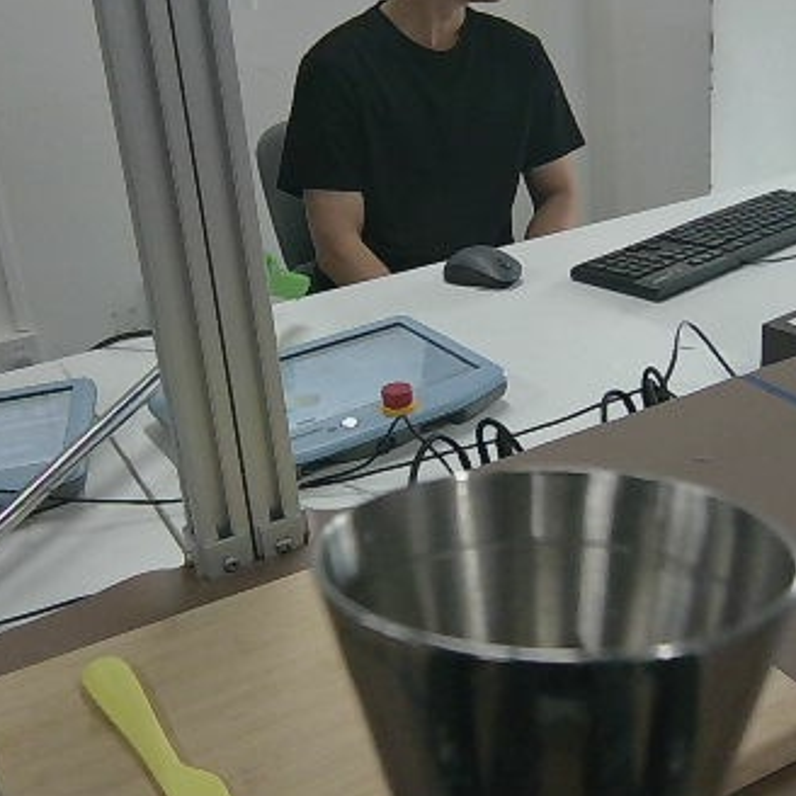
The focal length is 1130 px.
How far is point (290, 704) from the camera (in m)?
0.52
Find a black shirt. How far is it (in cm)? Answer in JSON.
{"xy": [433, 132], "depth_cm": 181.2}
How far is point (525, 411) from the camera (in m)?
1.06
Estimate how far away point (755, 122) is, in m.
2.49
